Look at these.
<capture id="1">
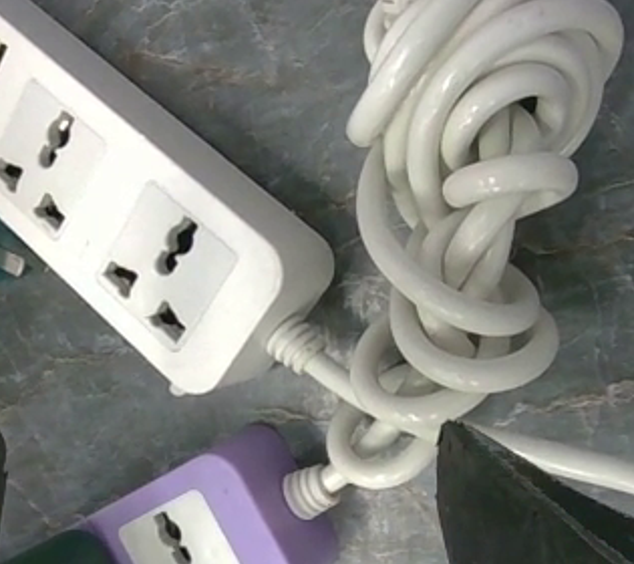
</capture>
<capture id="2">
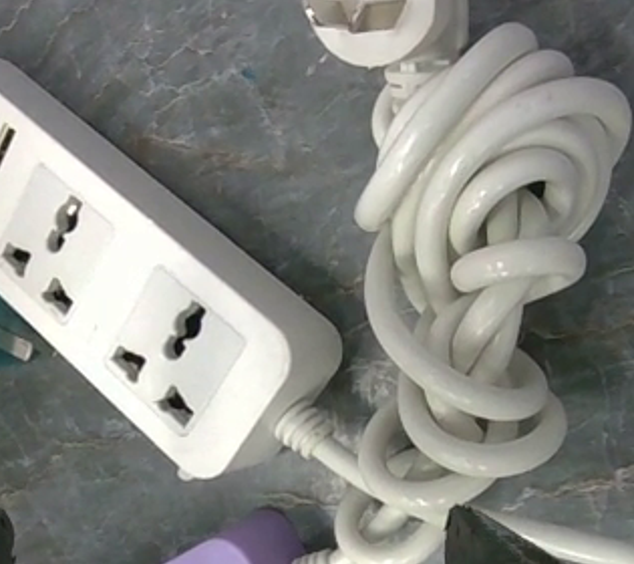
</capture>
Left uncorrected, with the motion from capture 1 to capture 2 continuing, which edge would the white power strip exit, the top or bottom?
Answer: bottom
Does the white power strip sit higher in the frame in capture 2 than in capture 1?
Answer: no
